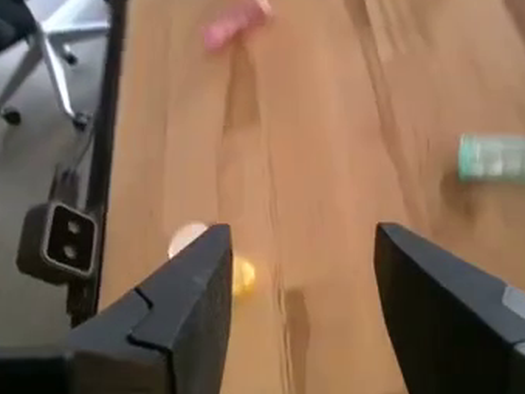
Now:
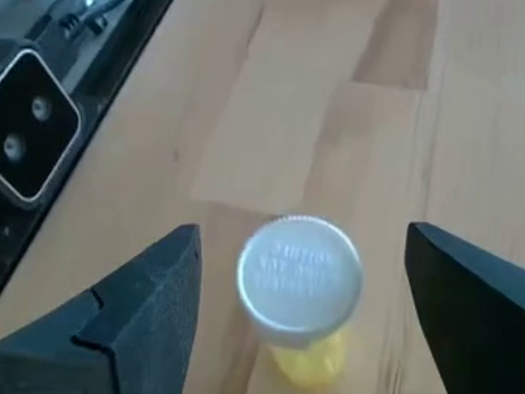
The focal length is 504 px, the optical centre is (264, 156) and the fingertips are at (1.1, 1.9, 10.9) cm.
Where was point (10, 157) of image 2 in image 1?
[70, 257]
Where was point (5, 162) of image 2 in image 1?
[69, 260]
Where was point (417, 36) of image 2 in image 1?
[249, 91]
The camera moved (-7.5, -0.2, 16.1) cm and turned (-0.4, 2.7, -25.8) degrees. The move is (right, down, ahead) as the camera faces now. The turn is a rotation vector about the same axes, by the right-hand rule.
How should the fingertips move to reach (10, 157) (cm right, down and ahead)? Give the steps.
Same point in image 1: (70, 257)
Lens distortion: small
Without the rotation = (70, 257) rotated by (0.4, -2.7, 25.8) degrees = (19, 154)
Disparity in x = 19 − 10 = 9 px, too small to triangulate
Depth by eye ≈ 16.8 cm
Right of the camera = (x − centre x) × depth / focal length = (10 − 264) × 16.8 / 504 = -8.5 cm
Down from the camera = (y − centre y) × depth / focal length = (157 − 156) × 16.8 / 504 = 0.0 cm
Offset = (right, down, depth) − fingertips = (-8.5, 0.0, 16.8) − (1.1, 1.9, 10.9) = (-9.6, -1.9, 5.9) cm
If I closed now, would that point be between the fingertips? no
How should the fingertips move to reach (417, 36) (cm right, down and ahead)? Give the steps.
Same point in image 1: (249, 91)
Lens distortion: small
Without the rotation = (249, 91) rotated by (0.4, -2.7, 25.8) degrees = (257, 82)
Disparity in x = 257 − 417 = -160 px
Pixels from centre = 257 − 264 = -7 px
Depth = (focal length × move right − pixels from centre × move ahead) / disparity = (504 × (-7.5) − (-7) × 16.1) / (-160) = (-3780 − (-112.7)) / (-160) = -3667.3 / (-160) = 22.9 cm
Right of the camera = (x − centre x) × depth / focal length = (417 − 264) × 22.9 / 504 = 7.0 cm
Down from the camera = (y − centre y) × depth / focal length = (36 − 156) × 22.9 / 504 = -5.5 cm
Offset = (right, down, depth) − fingertips = (7.0, -5.5, 22.9) − (1.1, 1.9, 10.9) = (5.9, -7.4, 12.0) cm
If I closed now, would that point be between the fingertips? no
